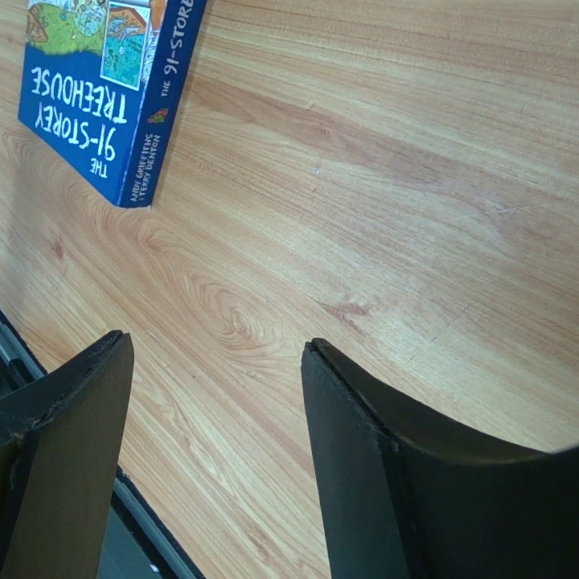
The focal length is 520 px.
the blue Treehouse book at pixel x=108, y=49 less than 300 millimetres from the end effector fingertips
yes

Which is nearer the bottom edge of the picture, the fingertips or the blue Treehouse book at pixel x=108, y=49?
the fingertips

